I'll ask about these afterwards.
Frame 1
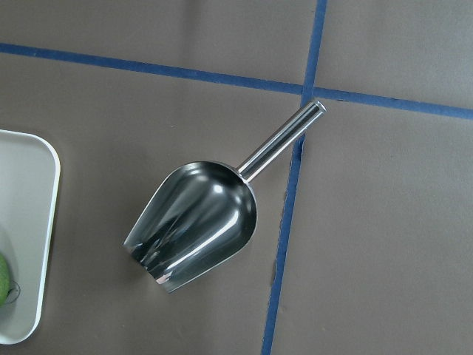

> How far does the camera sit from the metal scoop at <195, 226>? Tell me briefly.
Depth: 33.3 centimeters.
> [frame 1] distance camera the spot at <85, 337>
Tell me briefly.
Close to 37.3 centimeters.
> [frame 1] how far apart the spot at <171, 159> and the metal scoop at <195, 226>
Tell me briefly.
approx 7.8 centimeters
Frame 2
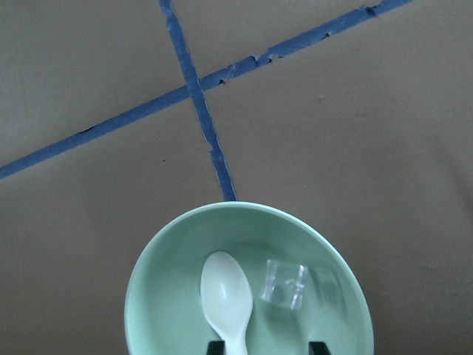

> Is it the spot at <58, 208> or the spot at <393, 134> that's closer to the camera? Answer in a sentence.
The spot at <393, 134> is nearer.
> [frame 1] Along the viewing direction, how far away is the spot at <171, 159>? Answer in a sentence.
Its depth is about 36.2 centimeters.
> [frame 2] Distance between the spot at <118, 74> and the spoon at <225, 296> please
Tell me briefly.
Around 18.3 centimeters.
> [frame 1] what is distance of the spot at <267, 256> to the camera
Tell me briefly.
Roughly 36.4 centimeters from the viewpoint.
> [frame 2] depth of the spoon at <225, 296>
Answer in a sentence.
The depth is 22.6 centimeters.
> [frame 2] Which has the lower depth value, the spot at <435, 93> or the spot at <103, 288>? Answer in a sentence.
The spot at <435, 93> is closer.
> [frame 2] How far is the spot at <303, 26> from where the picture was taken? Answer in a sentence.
The camera is 23.0 centimeters from the spot at <303, 26>.
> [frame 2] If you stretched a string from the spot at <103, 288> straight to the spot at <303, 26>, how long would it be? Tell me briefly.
roughly 24.2 centimeters
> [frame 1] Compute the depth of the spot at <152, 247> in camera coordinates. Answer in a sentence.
I'd say 34.3 centimeters.
